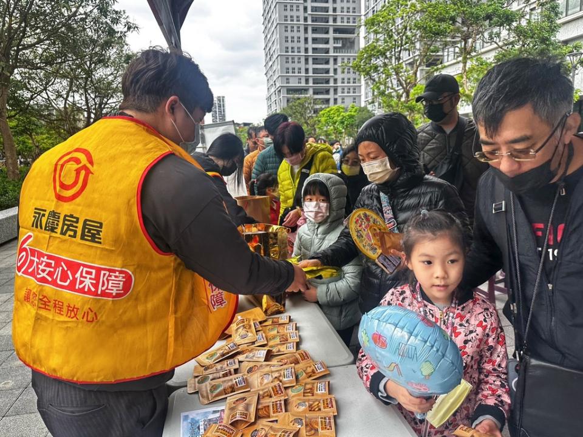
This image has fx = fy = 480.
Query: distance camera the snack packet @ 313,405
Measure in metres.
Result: About 0.988 m
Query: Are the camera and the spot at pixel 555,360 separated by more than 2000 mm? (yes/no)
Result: No
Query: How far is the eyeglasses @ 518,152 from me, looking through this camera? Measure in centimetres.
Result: About 84.8 cm
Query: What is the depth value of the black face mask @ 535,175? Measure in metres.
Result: About 0.866 m
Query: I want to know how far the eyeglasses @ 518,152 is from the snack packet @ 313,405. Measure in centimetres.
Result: About 63.3 cm
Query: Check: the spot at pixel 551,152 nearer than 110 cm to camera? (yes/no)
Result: Yes
